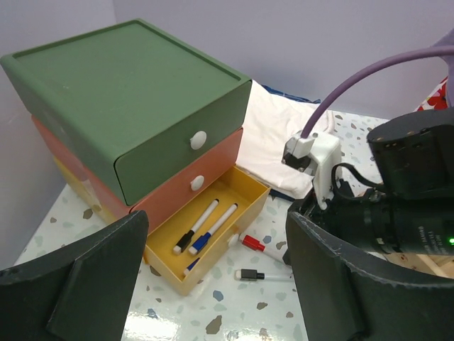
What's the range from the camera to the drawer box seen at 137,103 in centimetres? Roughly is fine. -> 27 cm.
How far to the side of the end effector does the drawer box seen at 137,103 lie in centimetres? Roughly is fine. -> Left by 8 cm.
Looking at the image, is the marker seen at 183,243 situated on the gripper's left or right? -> Left.
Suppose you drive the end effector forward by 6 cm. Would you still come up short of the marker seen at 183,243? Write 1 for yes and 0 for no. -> 1
